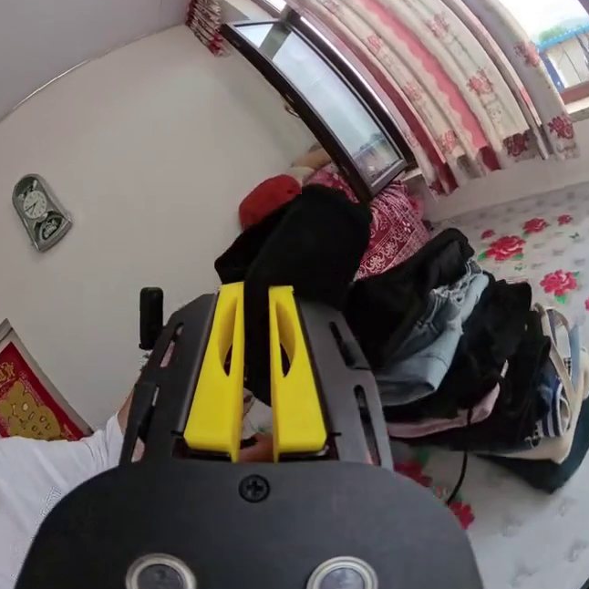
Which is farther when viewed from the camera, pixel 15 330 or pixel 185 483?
pixel 15 330

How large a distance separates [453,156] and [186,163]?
5.733 ft

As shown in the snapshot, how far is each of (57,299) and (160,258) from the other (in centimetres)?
81.6

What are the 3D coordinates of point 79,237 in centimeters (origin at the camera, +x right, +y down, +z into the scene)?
(-143.7, -39.2, 129.7)

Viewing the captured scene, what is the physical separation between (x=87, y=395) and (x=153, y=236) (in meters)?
1.257

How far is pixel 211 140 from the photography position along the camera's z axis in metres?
1.603

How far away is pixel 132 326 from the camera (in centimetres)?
147.2

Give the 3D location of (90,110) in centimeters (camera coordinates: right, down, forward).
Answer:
(-147.9, -143.4, 121.4)

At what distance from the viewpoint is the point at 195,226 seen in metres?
1.616

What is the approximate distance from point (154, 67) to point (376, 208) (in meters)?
2.053

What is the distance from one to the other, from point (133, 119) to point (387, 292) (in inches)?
80.78

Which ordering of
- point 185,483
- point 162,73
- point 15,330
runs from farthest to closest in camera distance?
point 162,73
point 15,330
point 185,483

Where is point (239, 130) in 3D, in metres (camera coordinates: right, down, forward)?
(-0.373, -1.245, 1.675)

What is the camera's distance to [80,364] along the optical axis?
4.335 ft

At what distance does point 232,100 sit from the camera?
1627 mm

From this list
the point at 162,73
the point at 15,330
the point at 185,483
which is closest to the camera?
the point at 185,483

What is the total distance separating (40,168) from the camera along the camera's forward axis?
3.642ft

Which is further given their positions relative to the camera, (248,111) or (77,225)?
(248,111)

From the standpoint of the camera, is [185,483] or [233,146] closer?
[185,483]

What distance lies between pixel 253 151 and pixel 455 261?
170.6cm

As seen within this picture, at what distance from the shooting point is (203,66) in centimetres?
150.7

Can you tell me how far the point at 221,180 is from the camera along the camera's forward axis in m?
1.660

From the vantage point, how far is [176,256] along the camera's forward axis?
1578mm
